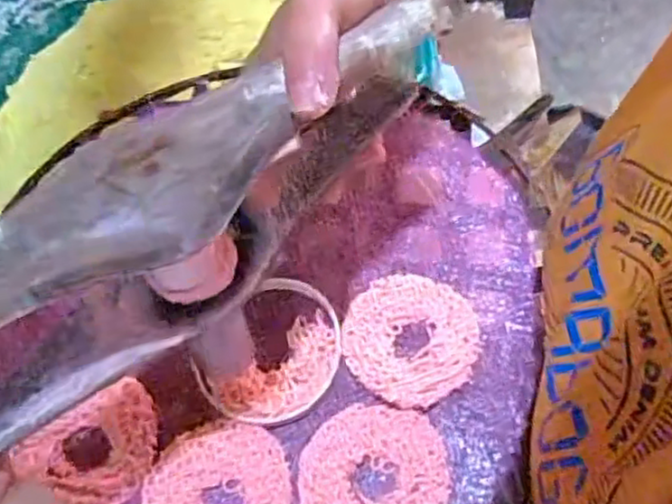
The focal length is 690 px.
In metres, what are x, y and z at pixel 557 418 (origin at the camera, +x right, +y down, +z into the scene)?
(0.100, 0.075, 0.304)

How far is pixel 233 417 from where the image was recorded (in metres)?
0.388

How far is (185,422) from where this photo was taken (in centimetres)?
39.5

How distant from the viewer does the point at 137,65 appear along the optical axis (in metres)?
0.638

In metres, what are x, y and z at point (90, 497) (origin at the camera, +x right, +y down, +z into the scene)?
(-0.132, 0.133, 0.379)

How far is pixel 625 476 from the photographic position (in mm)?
249

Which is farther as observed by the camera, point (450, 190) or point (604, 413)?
point (450, 190)

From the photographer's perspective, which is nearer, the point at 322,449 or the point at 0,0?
the point at 322,449

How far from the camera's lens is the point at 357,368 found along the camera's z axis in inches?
15.57

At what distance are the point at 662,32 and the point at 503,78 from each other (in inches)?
46.80

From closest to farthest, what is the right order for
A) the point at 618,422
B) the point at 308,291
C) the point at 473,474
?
the point at 618,422
the point at 473,474
the point at 308,291

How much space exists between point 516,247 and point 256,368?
177 millimetres

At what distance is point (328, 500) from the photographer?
1.193 ft

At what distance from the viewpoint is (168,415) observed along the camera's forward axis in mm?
397

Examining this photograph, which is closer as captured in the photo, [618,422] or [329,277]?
[618,422]

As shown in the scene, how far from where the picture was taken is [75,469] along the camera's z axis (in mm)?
386

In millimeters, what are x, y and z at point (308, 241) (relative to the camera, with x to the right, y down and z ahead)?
(-17, -6, 442)

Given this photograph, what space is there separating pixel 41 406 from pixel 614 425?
230 mm

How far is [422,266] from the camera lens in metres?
0.432

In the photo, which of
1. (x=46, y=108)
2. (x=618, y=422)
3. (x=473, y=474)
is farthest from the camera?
(x=46, y=108)

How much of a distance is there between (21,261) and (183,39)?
462 millimetres

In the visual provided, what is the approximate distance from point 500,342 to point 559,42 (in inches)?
57.72

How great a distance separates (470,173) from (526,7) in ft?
1.258
